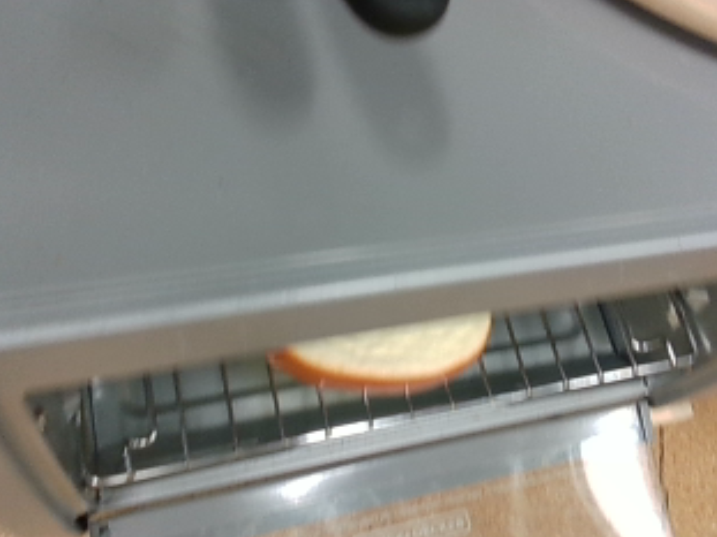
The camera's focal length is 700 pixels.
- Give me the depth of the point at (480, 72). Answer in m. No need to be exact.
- Looks like 0.21 metres.
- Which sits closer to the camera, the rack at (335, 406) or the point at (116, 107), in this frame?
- The nearer one is the point at (116, 107).
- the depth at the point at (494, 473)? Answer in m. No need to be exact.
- Roughly 0.36 metres.
